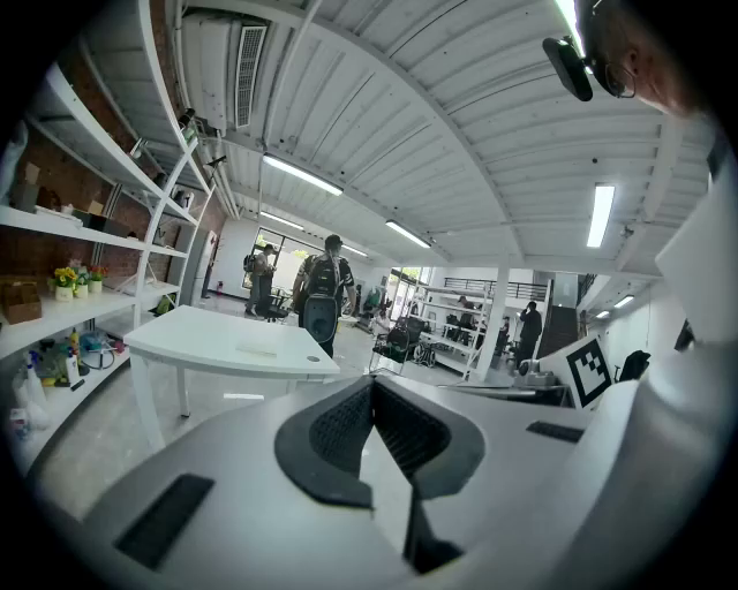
Query: How far does the spot at pixel (377, 166) lie from the point of view of this shot?
Result: approximately 2.17 meters
Query: Which is closer to the camera if you compare the spot at pixel (302, 360) and the spot at pixel (326, 310)?
Result: the spot at pixel (302, 360)
Query: What distance separates the backpack at (321, 288) from the camera? Not visible? Then just say absent.
Result: approximately 1.73 meters
